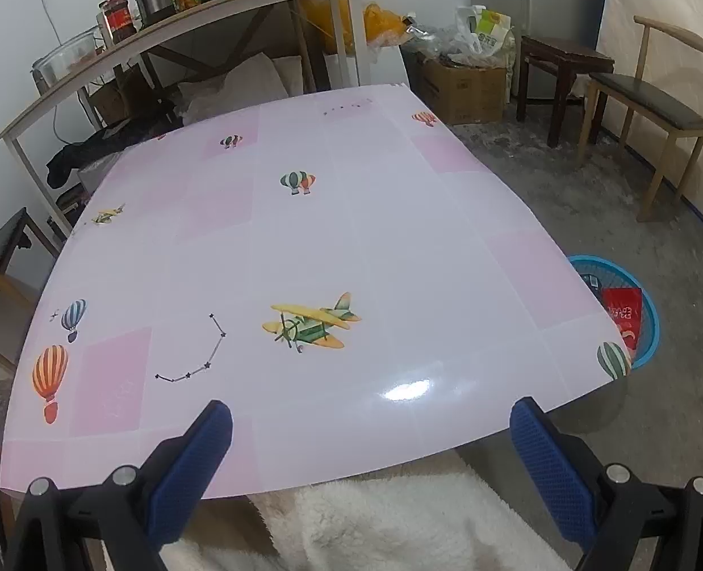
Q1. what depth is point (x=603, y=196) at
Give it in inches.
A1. Around 39.3 inches.

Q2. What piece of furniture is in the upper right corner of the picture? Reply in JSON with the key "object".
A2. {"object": "chair"}

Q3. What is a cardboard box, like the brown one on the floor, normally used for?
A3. Storing or carrying things

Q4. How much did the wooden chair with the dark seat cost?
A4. Can't tell from the photo

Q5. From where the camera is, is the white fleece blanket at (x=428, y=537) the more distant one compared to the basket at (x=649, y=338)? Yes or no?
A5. No.

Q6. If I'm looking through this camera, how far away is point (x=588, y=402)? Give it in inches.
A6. Around 23.1 inches.

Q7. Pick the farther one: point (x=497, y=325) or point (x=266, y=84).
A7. Point (x=266, y=84).

